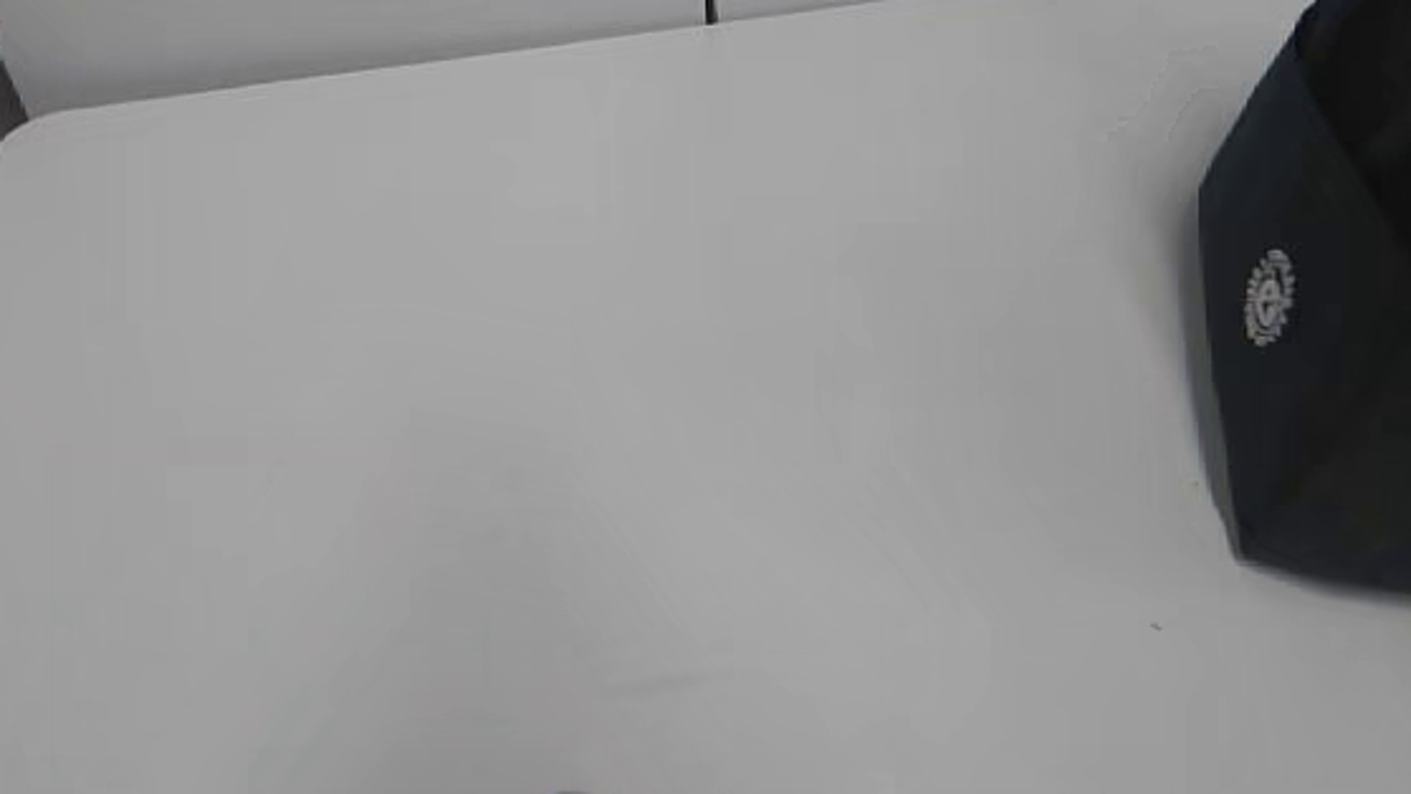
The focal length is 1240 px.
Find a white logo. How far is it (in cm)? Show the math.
Location: (1270, 289)
Edges: (1269, 251), (1269, 342)
Span in the image = 342 - 251 = 91 px
Actual span ~ 3.1 cm
Depth = focal length * actual span / span in the image = 1240 * 3.1 / 91 = 42.2 cm
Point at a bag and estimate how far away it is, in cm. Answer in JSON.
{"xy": [1371, 193], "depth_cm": 36.1}
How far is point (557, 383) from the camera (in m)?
0.478
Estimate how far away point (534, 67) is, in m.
0.639
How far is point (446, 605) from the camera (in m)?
0.408
